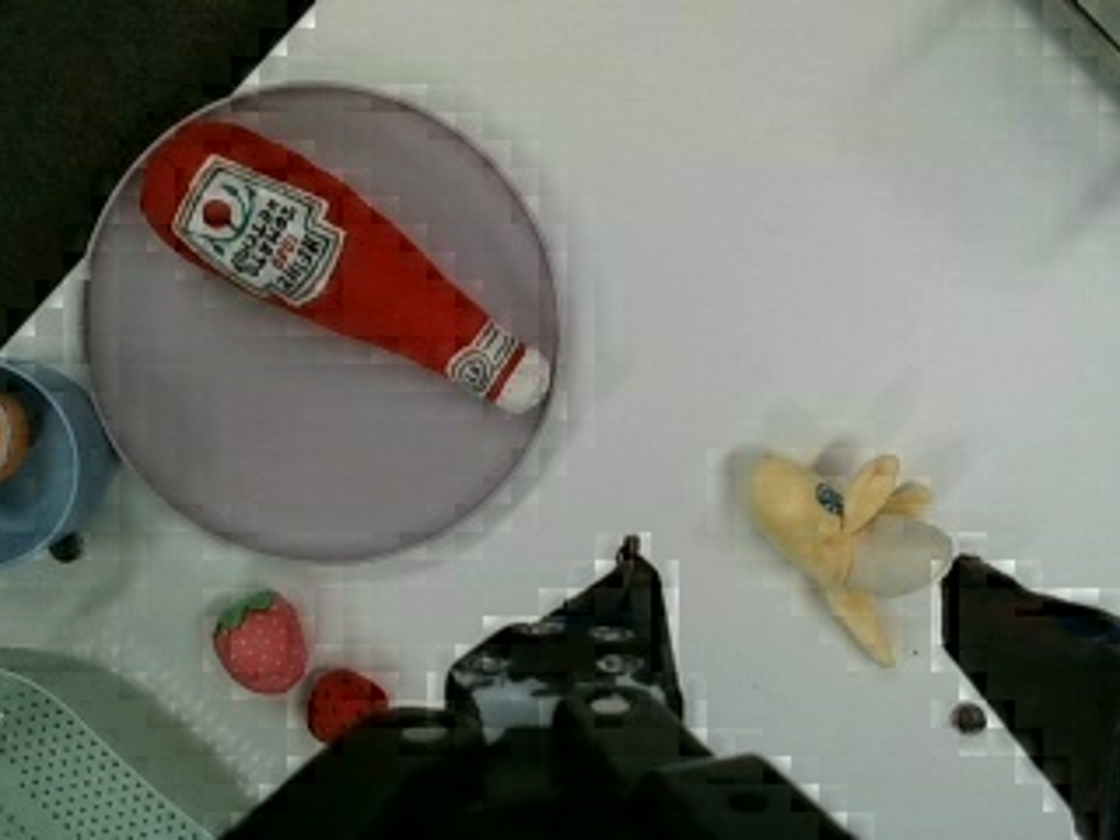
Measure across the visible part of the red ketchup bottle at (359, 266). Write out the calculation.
Physical size: about 22.1 cm
Edge pixels: (149, 161), (543, 358)
Size in the image = sqrt((543 - 149)^2 + (358 - 161)^2) = 441 px
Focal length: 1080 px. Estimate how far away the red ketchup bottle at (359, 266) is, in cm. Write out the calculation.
Distance from the camera = focal length * physical size / size in the image = 1080 * 22.1 / 441 = 54.1 cm
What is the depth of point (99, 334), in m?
0.576
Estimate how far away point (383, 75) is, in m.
0.593
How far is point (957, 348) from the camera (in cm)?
60.4
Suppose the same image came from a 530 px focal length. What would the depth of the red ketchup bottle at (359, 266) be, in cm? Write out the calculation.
Distance from the camera = focal length * physical size / size in the image = 530 * 22.1 / 441 = 26.6 cm
